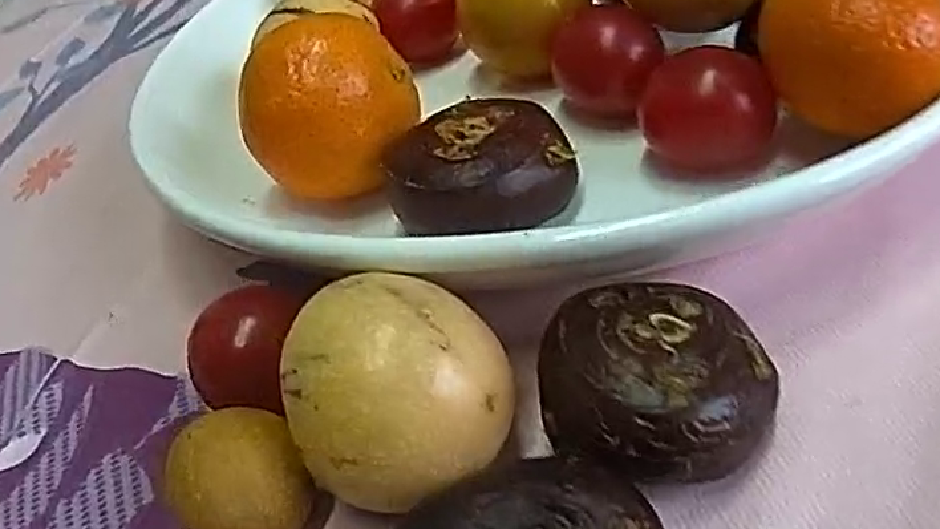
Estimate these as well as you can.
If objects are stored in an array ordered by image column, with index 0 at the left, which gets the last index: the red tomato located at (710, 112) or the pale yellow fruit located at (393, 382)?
The red tomato.
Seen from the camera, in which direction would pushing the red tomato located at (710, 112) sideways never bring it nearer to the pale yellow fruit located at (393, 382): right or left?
Right.
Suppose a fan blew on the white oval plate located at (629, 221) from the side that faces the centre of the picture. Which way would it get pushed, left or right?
Right.
